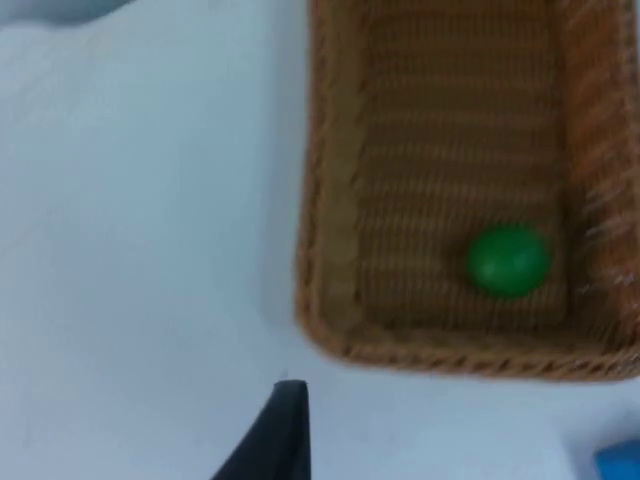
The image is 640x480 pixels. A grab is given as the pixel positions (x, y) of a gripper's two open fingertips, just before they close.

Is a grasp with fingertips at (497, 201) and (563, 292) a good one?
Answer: No

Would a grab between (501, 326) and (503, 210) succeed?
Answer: Yes

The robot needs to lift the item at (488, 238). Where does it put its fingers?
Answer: [[466, 223], [537, 311]]

